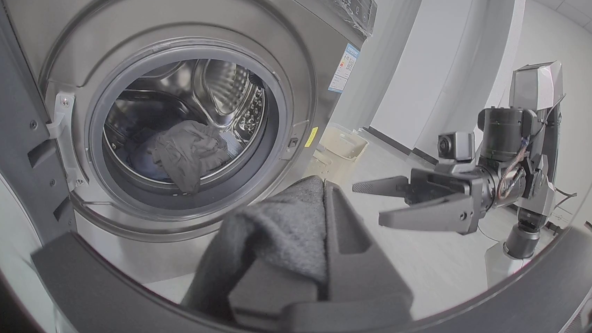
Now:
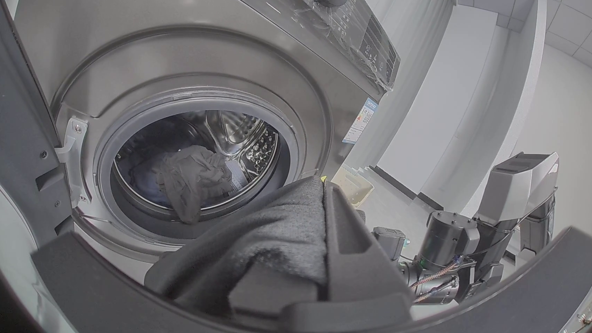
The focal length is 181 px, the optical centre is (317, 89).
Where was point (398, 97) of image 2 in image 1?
[384, 56]
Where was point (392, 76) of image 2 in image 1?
[370, 21]
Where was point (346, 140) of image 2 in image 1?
[331, 88]
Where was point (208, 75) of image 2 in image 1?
[185, 25]
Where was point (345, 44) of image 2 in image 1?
out of view
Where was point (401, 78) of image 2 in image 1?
[385, 36]
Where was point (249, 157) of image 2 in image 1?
[242, 126]
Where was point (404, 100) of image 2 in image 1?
[389, 59]
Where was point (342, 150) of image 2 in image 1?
[329, 95]
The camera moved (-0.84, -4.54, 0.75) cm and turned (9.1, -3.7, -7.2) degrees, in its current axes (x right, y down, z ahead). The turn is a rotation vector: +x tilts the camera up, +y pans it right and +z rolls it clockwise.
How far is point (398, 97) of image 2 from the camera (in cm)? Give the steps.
Same point in image 1: (384, 56)
Lens distortion: small
With the camera's turn undone = (384, 56) rotated by (-9.1, 3.7, 7.2) degrees = (399, 94)
Shift in y = 94 - 97 = -3 px, too small to triangulate
Estimated depth ≈ 189.5 cm
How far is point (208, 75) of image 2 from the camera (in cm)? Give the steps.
Same point in image 1: (185, 25)
Lens distortion: too large to triangulate
Estimated depth ≈ 18.0 cm
